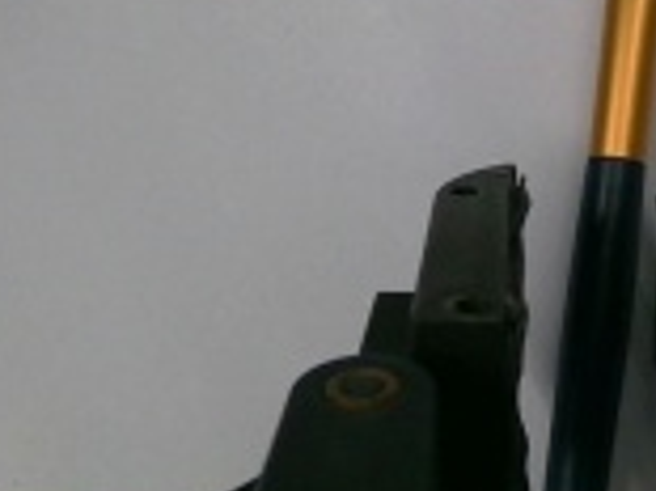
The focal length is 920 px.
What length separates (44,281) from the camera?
0.136 meters

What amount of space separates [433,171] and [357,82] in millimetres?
16

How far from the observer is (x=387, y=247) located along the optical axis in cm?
12.0

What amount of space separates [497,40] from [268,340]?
0.050m

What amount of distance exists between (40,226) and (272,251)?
0.113ft

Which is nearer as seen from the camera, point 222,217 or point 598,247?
point 598,247

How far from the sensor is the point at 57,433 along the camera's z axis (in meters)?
0.133

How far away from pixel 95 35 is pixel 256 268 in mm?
42

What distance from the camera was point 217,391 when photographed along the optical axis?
0.126 meters

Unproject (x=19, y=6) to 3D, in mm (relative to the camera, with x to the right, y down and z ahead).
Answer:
(-44, -35, 142)

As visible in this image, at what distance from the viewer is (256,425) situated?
12.4cm

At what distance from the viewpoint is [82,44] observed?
0.138m

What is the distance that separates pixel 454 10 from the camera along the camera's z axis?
0.395 feet

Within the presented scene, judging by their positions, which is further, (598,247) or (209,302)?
(209,302)

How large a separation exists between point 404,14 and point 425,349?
6.3 centimetres

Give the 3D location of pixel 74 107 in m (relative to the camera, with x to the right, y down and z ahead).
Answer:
(-0.035, -0.020, 0.137)

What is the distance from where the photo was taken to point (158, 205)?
0.132 meters

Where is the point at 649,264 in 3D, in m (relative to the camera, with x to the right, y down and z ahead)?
(0.040, 0.003, 0.110)

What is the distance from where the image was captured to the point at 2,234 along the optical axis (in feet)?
0.456
